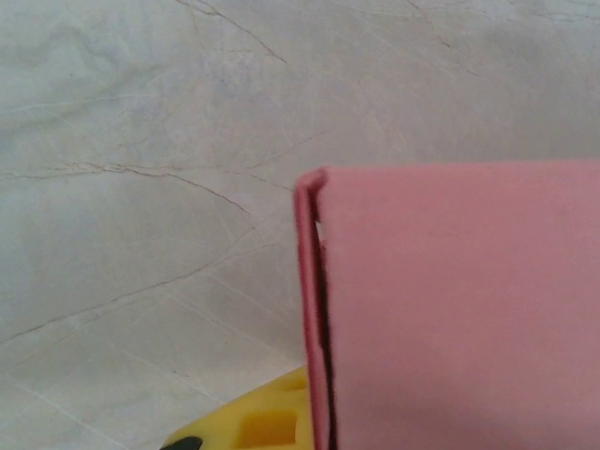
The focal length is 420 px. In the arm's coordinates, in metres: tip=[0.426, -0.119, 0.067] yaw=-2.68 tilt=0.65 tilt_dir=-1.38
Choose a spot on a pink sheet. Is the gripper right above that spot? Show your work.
Pink sheet: at (497, 322)
Spot straight below the gripper: (313, 364)
Gap right in the picture ≈ 0.006 m
Gap up in the picture ≈ 0.017 m
Picture right, in the arm's axes = (cos(yaw), sin(yaw)) = (cos(-2.68), sin(-2.68)) = (-0.895, -0.445)
Picture up, in the arm's axes = (-sin(yaw), cos(yaw)) = (0.445, -0.895)
Move = gap right × picture right + gap up × picture up = 0.006 × (-0.895, -0.445) + 0.017 × (0.445, -0.895) = (0.002, -0.018) m
Target = tip + move = (0.426, -0.119) + (0.002, -0.018) = (0.428, -0.137) m
Length of the move = √(0.002² + (-0.018)²) = 0.018 m
Lined up (within 0.02 m)? 0.018 < 0.02, so yes
